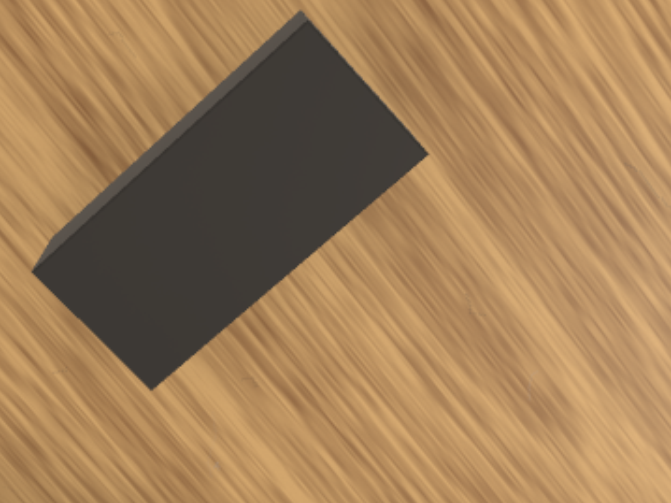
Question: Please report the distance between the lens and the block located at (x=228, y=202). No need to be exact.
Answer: 226 mm

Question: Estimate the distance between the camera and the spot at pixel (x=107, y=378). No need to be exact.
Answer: 267 mm

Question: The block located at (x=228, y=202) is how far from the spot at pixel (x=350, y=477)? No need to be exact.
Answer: 95 mm

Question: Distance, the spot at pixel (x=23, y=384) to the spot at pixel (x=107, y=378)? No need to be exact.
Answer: 23 mm

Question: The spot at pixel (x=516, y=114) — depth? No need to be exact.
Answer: 255 mm

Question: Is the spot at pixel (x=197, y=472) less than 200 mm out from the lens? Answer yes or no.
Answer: No

